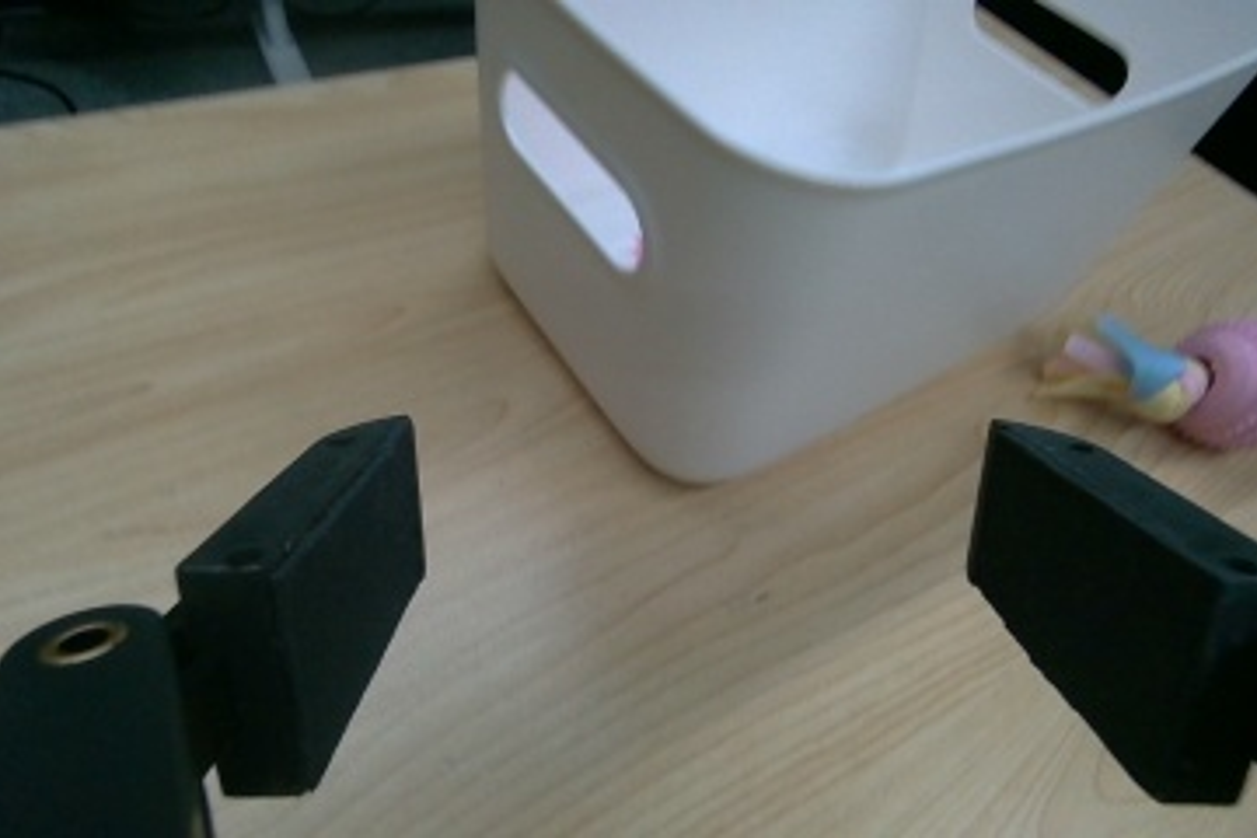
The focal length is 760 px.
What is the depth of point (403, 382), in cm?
29.7
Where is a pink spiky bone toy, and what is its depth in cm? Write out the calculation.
Location: (1248, 385)
Opposite edges: (1200, 328), (1202, 443)
Span in the image = √((1202 − 1200)² + (443 − 328)²) = 115 px
Physical span ≈ 5.0 cm
Distance from the camera = focal length × physical span ÷ span in the image = 760 × 5.0 ÷ 115 = 33.0 cm
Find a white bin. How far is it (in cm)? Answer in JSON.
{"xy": [808, 190], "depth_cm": 16.6}
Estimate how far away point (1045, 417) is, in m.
0.34
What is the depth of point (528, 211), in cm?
26.8
